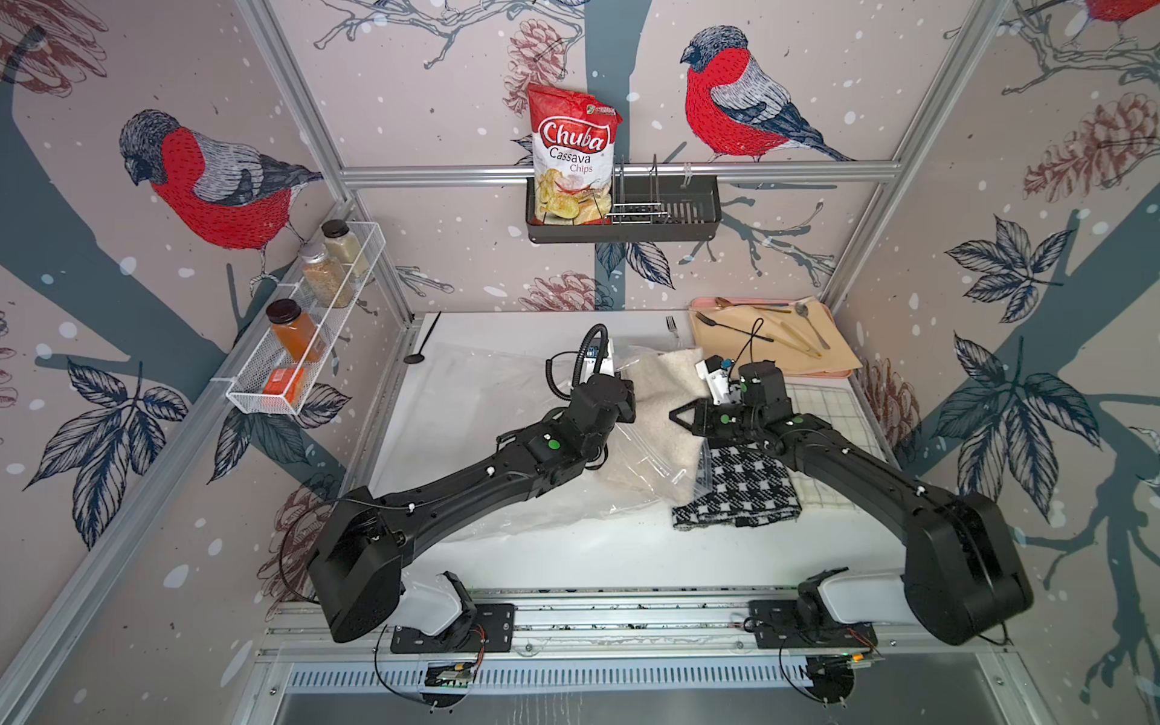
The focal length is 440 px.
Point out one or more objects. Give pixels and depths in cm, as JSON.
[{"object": "pale green spice jar", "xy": [341, 242], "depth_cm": 81.9}, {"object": "red Chuba chips bag", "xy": [573, 132], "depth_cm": 79.5}, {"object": "silver spoon", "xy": [802, 309], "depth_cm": 121.8}, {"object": "black spoon at edge", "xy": [418, 358], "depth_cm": 113.4}, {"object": "small orange box", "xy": [283, 381], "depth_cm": 68.4}, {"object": "orange spice jar", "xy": [296, 328], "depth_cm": 67.5}]
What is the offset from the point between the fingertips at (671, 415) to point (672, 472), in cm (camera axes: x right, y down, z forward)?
-1.5, 8.4, -9.7
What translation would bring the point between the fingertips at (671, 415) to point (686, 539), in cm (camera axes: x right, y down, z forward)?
2.7, 23.9, -0.3
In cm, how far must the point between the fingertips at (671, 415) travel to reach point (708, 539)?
24.7
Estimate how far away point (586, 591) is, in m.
0.811
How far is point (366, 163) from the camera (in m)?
0.955
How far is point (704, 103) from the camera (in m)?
0.887
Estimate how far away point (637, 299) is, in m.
1.267
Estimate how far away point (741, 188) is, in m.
1.035
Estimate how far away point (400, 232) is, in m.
1.098
